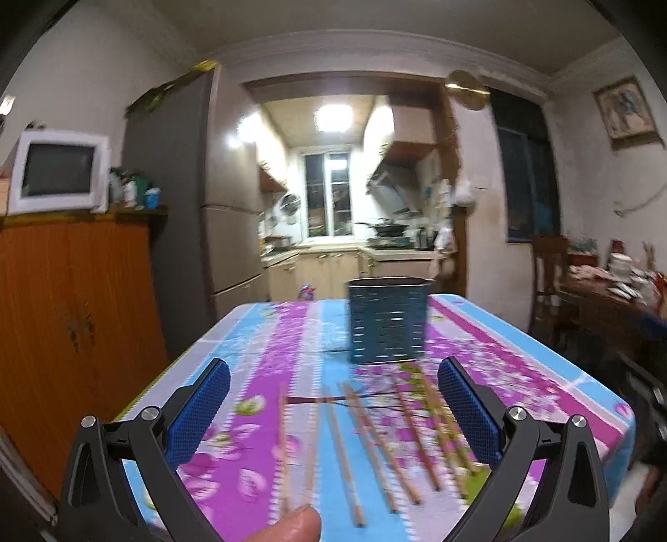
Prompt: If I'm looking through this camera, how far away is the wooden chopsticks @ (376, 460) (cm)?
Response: approximately 22.2 centimetres

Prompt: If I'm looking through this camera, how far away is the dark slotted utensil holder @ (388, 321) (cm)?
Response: approximately 41.6 centimetres

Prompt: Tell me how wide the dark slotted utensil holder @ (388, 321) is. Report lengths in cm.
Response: approximately 13.5 centimetres

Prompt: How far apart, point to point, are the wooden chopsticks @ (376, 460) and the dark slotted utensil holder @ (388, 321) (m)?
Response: approximately 0.235 metres

